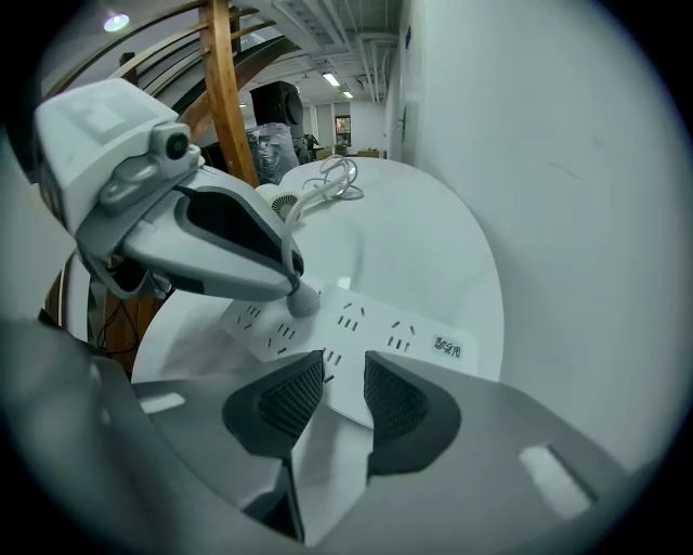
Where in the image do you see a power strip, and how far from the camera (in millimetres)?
(401, 336), 120 mm
